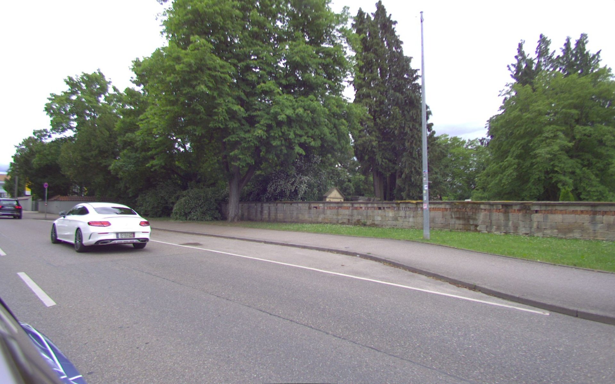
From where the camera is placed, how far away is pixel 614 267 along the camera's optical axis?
6.88 metres

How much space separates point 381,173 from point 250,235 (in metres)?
16.0

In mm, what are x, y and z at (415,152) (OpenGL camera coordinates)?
(9139, 3038, -25913)

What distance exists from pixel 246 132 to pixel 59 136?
95.1 ft

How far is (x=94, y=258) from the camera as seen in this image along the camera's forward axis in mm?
8206

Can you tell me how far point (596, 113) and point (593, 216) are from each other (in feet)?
73.7

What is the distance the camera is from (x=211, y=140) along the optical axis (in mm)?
24024

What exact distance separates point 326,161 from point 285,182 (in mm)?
5131

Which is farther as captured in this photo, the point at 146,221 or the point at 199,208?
the point at 199,208

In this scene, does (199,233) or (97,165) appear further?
(97,165)

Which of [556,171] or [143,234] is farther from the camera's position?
[556,171]

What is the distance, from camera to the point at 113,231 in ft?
26.3

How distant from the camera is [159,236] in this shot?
8955 mm

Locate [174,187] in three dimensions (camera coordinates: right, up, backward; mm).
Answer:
(-12408, 336, -30839)

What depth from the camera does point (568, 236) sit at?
11.4 m

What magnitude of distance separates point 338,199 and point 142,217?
14631 millimetres

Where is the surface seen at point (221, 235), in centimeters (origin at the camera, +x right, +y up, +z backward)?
(-369, -199, -1457)

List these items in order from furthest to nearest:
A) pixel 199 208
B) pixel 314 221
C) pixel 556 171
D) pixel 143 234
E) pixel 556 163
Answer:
pixel 556 171 → pixel 556 163 → pixel 199 208 → pixel 314 221 → pixel 143 234

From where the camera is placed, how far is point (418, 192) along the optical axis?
88.3 feet

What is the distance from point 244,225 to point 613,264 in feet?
53.6

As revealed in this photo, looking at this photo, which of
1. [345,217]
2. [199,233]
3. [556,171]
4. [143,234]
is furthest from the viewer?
[556,171]

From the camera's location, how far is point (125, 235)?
8.13 metres

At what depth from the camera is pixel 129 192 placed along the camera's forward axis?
1073 inches
